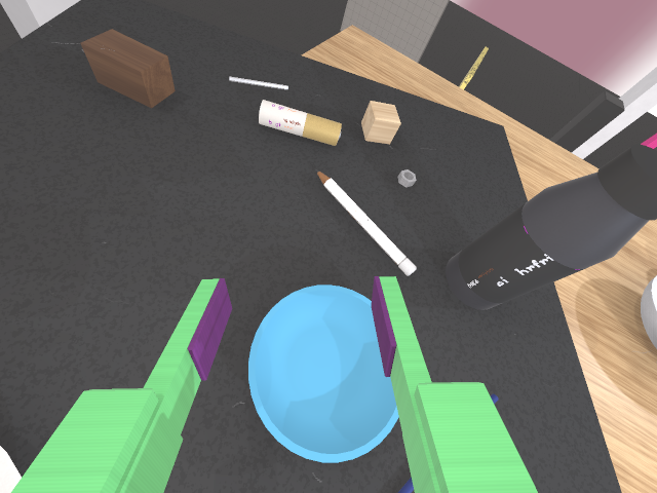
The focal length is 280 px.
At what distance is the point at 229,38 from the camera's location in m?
0.28

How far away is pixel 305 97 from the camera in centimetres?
26.7

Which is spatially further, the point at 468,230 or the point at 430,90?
the point at 430,90

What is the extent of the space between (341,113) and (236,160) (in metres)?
0.12

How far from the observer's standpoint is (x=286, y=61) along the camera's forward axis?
0.29m

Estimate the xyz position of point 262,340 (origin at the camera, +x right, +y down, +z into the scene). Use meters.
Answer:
(-0.032, 0.046, 0.138)

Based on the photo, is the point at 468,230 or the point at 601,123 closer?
the point at 468,230

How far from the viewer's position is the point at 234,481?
12.1 centimetres

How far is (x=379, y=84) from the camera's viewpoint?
0.31 m

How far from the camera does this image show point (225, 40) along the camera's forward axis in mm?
279

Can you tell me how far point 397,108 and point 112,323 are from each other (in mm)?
301

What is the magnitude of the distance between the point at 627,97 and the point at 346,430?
2673 mm

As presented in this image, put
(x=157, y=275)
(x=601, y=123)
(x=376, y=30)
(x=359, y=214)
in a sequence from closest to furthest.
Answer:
1. (x=157, y=275)
2. (x=359, y=214)
3. (x=601, y=123)
4. (x=376, y=30)

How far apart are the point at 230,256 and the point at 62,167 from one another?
0.376 feet

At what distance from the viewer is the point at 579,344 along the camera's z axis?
0.21 m

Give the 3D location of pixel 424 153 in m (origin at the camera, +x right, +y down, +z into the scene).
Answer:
(0.092, -0.089, 0.271)

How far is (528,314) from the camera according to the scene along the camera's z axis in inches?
8.13

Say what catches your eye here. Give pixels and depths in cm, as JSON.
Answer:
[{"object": "nut", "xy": [407, 178], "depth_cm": 24.6}, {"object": "bottle", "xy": [558, 232], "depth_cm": 13.3}, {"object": "pencil", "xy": [368, 225], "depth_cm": 20.0}, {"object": "block", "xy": [380, 122], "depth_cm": 24.1}, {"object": "bowl", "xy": [321, 375], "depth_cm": 14.7}, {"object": "battery", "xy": [299, 122], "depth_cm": 22.4}]
